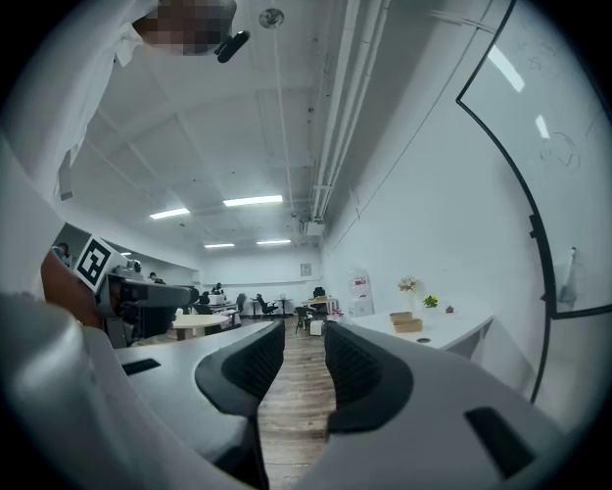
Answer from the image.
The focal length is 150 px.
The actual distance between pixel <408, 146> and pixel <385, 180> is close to 0.50 m.
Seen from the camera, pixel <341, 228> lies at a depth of 3.39 m.
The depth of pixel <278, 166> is 3.00 m.
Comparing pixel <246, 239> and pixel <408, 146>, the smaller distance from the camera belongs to pixel <408, 146>.
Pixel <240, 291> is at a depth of 5.95 m.
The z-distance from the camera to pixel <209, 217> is 4.27 m.
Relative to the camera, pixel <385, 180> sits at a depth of 1.50 m.
